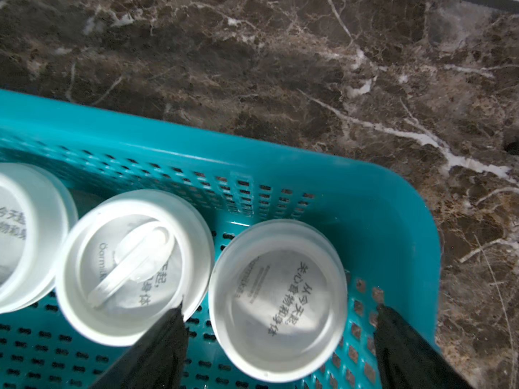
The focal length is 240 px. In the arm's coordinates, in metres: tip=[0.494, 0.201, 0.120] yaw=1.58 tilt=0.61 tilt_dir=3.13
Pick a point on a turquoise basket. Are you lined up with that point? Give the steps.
Turquoise basket: pixel (246, 180)
Spot straight below the gripper: (278, 293)
Offset right in the image ≈ -0.016 m
Offset up in the image ≈ 0.051 m
Image right, in the arm's axes = (cos(yaw), sin(yaw)) = (cos(1.58), sin(1.58)) = (-0.009, 1.000)
Image up, in the arm's axes = (-sin(yaw), cos(yaw)) = (-1.000, -0.009)
Move = offset right · image right + offset up · image up = -0.016 · (-0.009, 1.000) + 0.051 · (-1.000, -0.009) = (-0.051, -0.016) m
New position = tip + move = (0.494, 0.201) + (-0.051, -0.016) = (0.443, 0.185) m
Distance to move = √((-0.051)² + (-0.016)²) = 0.053 m
Lined up (within 0.02 m)? 0.053 ≥ 0.02, so no
